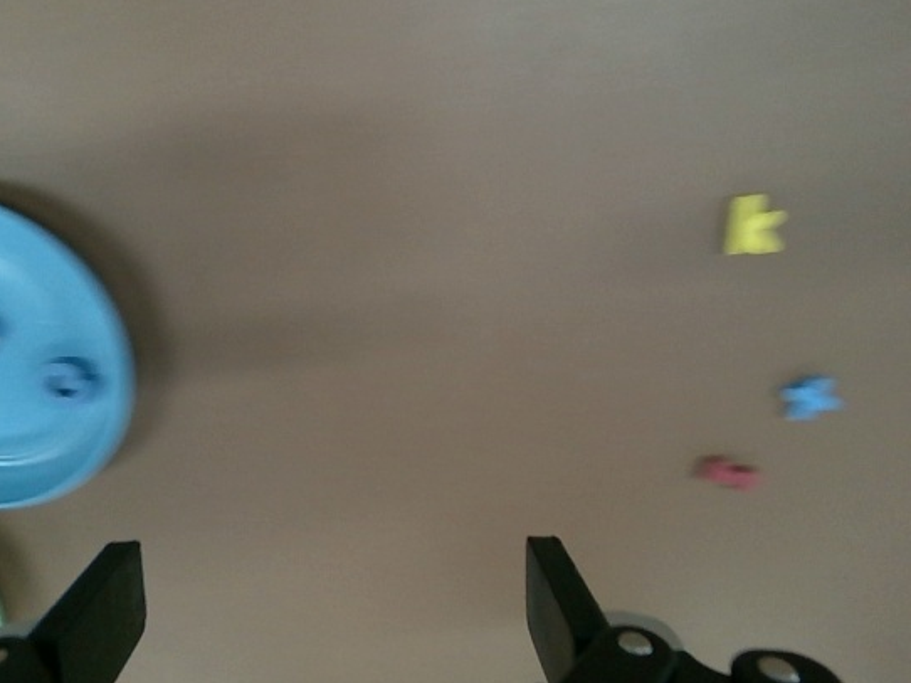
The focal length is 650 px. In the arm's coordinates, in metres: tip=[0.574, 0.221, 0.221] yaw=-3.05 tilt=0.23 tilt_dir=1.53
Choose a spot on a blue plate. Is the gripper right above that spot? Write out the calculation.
Blue plate: pixel (105, 411)
Spot straight below the gripper: (365, 284)
Gap right in the picture ≈ -0.156 m
Gap up in the picture ≈ -0.073 m
Picture right, in the arm's axes = (cos(yaw), sin(yaw)) = (cos(-3.05), sin(-3.05)) = (-0.996, -0.091)
Picture up, in the arm's axes = (-sin(yaw), cos(yaw)) = (0.091, -0.996)
Move = gap right × picture right + gap up × picture up = -0.156 × (-0.996, -0.091) + (-0.073) × (0.091, -0.996) = (0.149, 0.087) m
New position = tip + move = (0.574, 0.221) + (0.149, 0.087) = (0.723, 0.308) m
Distance to move = √(0.149² + 0.087²) = 0.173 m
Lined up (within 0.02 m)? 0.173 ≥ 0.02, so no
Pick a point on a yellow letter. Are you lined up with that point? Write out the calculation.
Yellow letter: pixel (755, 226)
Spot straight below the gripper: (365, 284)
Gap right in the picture ≈ 0.216 m
Gap up in the picture ≈ 0.034 m
Picture right, in the arm's axes = (cos(yaw), sin(yaw)) = (cos(-3.05), sin(-3.05)) = (-0.996, -0.091)
Picture up, in the arm's axes = (-sin(yaw), cos(yaw)) = (0.091, -0.996)
Move = gap right × picture right + gap up × picture up = 0.216 × (-0.996, -0.091) + 0.034 × (0.091, -0.996) = (-0.212, -0.054) m
New position = tip + move = (0.574, 0.221) + (-0.212, -0.054) = (0.362, 0.167) m
Distance to move = √((-0.212)² + (-0.054)²) = 0.219 m
Lined up (within 0.02 m)? 0.219 ≥ 0.02, so no
